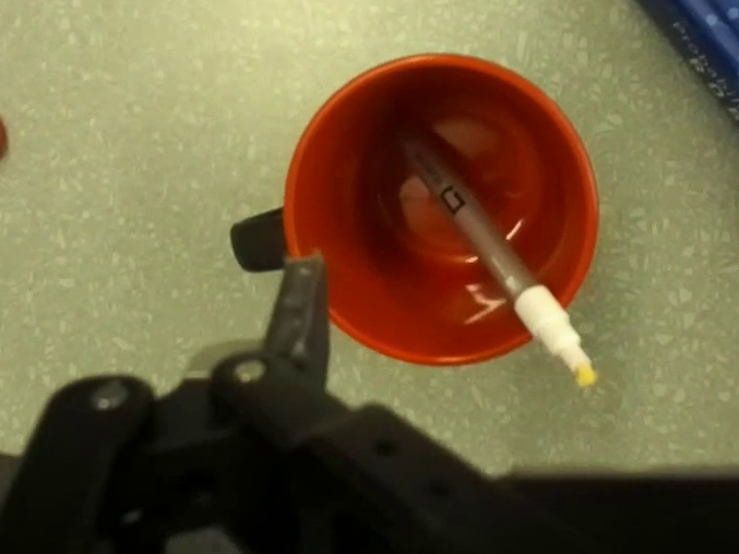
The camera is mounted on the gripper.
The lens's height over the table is 12.0 in.
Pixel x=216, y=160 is 0.0 in above the table.
